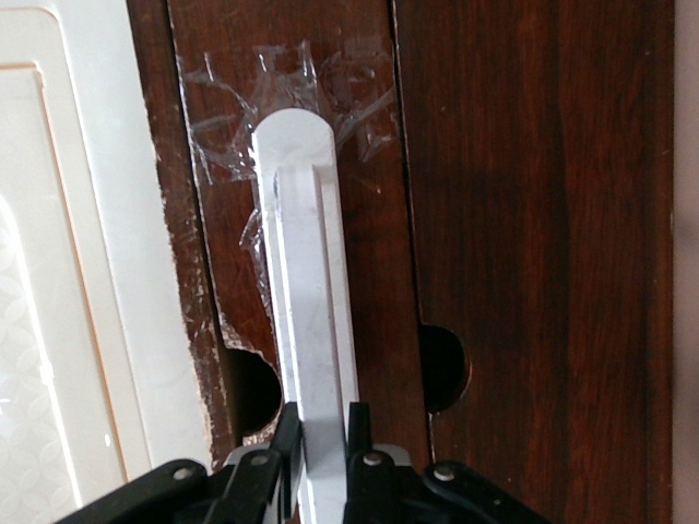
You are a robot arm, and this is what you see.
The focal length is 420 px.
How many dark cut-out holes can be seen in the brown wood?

There are two dark cut-out holes.

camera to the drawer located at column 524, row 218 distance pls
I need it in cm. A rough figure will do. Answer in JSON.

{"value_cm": 17}

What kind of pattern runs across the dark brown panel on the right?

streaky wood grain

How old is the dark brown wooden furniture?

I can't tell its age from the photo.

